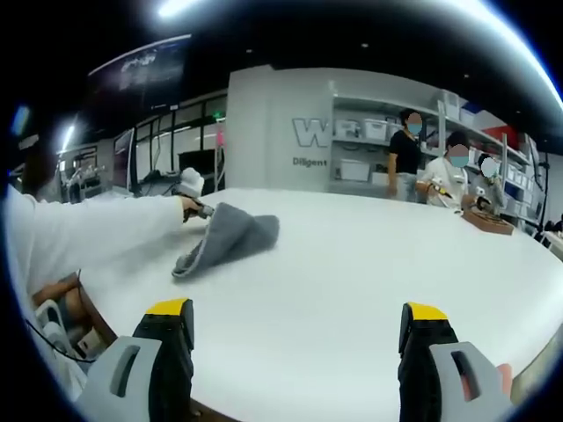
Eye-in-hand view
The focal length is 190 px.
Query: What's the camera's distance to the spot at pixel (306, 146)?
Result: 2.70 m.
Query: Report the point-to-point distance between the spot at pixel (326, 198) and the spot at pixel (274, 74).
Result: 2.62 m.
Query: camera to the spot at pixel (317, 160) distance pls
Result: 2.73 m.
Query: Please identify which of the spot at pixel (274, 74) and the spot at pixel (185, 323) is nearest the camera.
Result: The spot at pixel (185, 323).
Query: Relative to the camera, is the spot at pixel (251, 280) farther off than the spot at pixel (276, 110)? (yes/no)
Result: No.
